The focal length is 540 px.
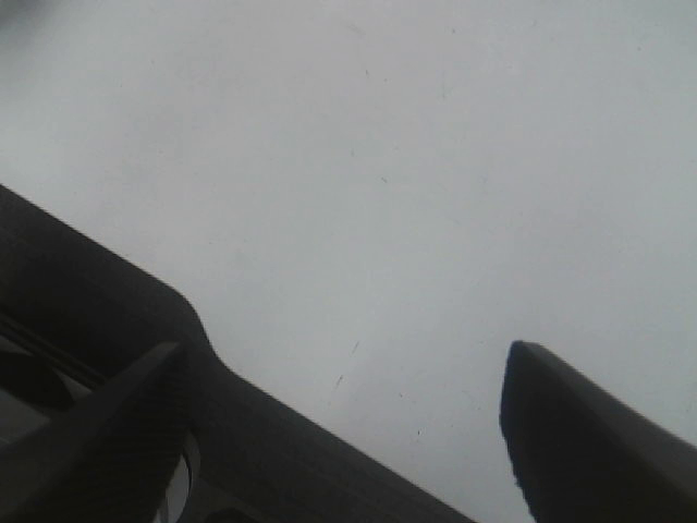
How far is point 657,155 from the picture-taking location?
422 millimetres

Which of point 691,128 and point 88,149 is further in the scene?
point 691,128

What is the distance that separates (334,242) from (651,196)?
24.4 cm

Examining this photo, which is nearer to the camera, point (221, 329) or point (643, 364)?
point (221, 329)

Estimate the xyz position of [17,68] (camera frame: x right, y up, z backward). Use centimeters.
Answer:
(-22.2, 11.6, -36.9)

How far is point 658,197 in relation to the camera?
41.6 cm

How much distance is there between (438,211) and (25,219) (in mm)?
274

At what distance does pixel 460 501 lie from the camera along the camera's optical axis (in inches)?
13.96

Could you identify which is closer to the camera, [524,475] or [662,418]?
[524,475]

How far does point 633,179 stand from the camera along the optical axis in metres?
0.415

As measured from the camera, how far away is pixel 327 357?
0.361 meters

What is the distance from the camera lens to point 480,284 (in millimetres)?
383

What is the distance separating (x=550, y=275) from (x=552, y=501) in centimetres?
31.2

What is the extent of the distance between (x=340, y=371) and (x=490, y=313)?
112 millimetres

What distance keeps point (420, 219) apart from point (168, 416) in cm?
29.8

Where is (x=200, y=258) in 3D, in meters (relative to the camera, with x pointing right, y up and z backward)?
(-0.098, -0.012, -0.362)

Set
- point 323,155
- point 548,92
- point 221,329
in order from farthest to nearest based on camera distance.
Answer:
1. point 548,92
2. point 323,155
3. point 221,329

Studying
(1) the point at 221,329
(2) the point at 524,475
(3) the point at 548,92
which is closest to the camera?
(2) the point at 524,475

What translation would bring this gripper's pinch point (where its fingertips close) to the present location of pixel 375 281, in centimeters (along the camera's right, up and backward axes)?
(1.8, 0.4, -25.3)

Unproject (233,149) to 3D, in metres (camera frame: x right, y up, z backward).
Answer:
(-0.080, 0.063, -0.378)

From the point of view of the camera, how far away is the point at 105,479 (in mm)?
80

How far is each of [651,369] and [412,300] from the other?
0.583 ft

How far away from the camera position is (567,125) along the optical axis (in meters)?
0.416

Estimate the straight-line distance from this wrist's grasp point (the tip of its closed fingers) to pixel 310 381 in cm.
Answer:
24.5

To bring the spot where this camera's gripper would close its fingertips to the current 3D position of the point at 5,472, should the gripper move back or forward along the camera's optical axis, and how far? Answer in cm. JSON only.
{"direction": "back", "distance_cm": 5.1}

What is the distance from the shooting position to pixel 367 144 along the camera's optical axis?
39.1cm

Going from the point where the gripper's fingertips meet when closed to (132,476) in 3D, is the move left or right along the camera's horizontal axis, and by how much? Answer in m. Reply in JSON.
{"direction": "left", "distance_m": 0.036}
